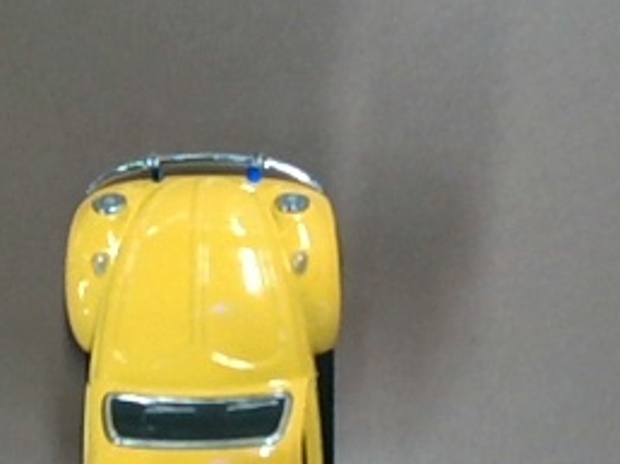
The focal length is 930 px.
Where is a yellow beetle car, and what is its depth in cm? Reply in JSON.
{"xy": [200, 258], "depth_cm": 14.3}
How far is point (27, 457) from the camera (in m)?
0.176
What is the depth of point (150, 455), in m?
0.139
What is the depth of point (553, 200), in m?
0.173
